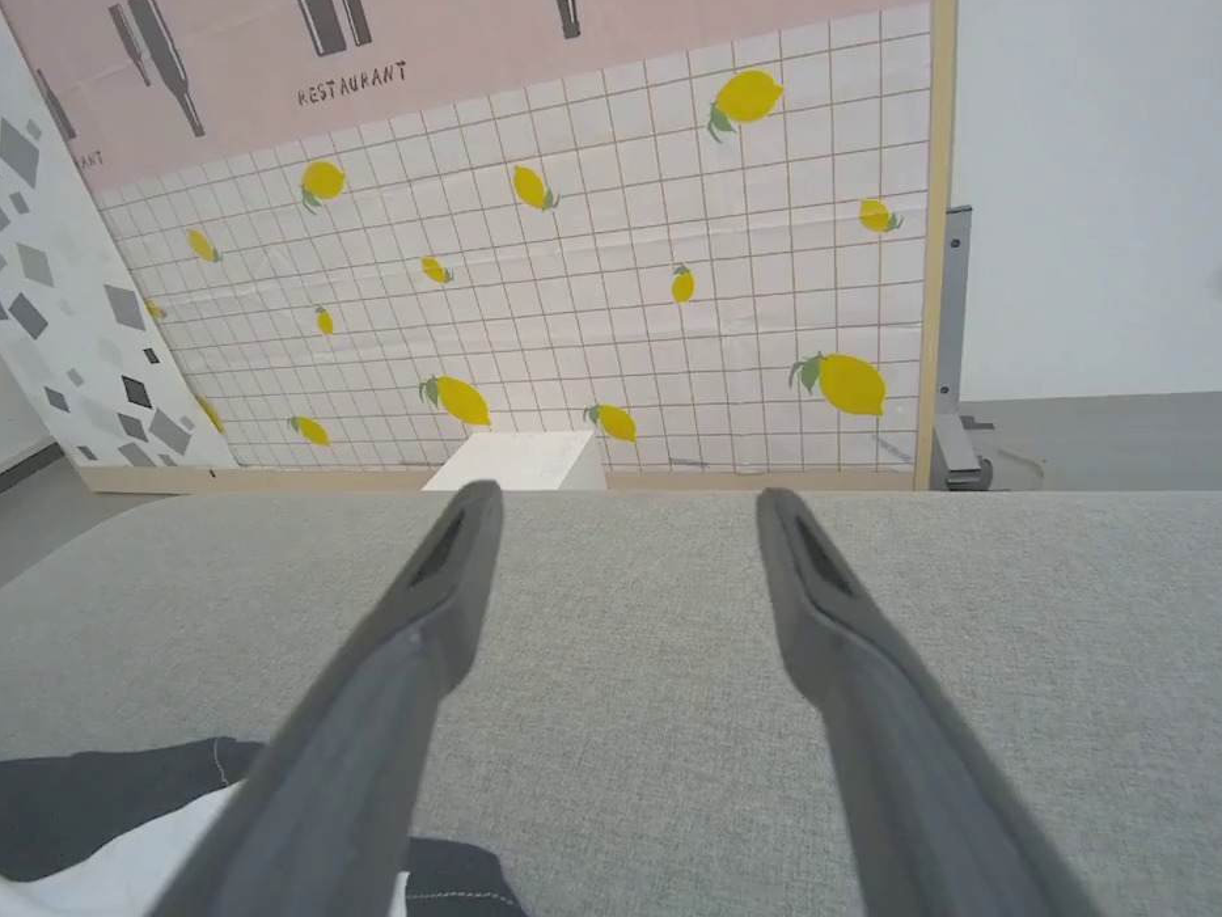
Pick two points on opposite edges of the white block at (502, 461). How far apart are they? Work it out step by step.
Physical span ≈ 24.0 cm
Endpoints: (445, 462), (600, 460)
Span in the image = √((600 − 445)² + (462 − 460)²) = 155 px
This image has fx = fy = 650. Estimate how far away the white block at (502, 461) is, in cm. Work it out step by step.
Distance = focal length × physical span / span in the image = 650 × 24.0 / 155 = 100.6 cm
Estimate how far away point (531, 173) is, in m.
0.82
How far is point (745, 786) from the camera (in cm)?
23.2
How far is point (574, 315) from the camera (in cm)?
90.3
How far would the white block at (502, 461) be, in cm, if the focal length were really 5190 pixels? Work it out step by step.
Distance = focal length × physical span / span in the image = 5190 × 24.0 / 155 = 803.6 cm
